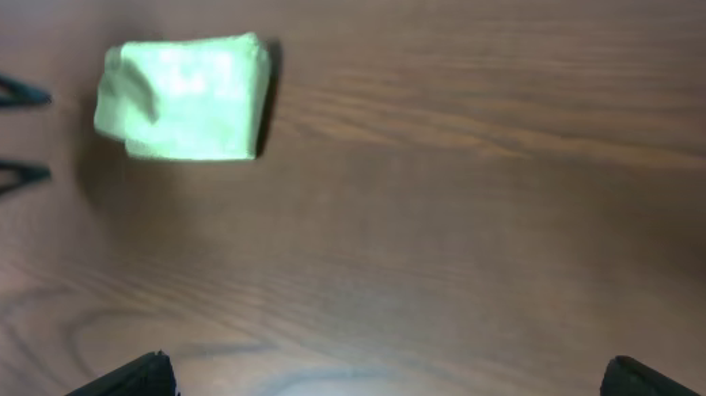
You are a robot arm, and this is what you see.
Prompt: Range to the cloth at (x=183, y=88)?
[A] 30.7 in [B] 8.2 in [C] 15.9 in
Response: [C] 15.9 in

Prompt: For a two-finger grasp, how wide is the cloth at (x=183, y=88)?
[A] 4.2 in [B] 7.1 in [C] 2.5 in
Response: [A] 4.2 in

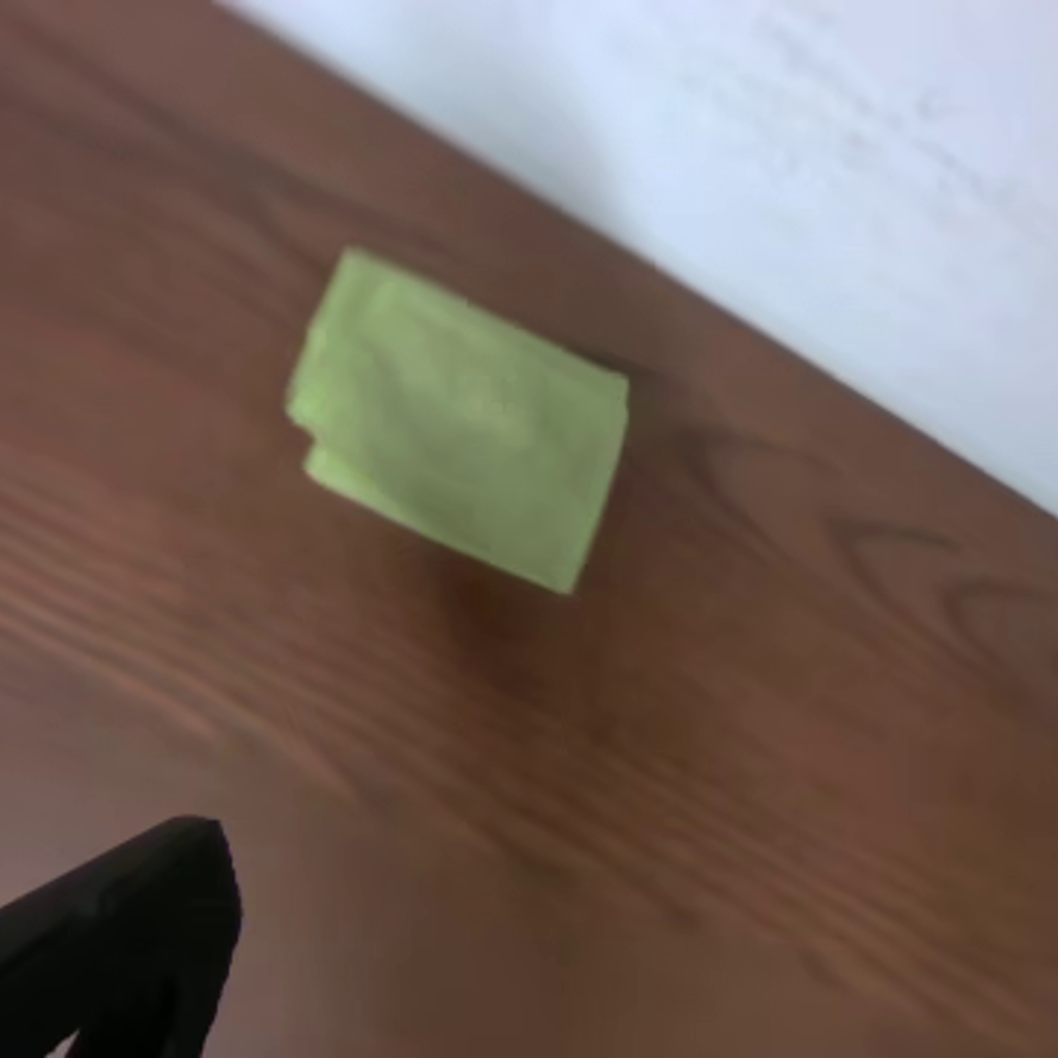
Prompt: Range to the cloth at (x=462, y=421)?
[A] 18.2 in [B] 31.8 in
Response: [A] 18.2 in

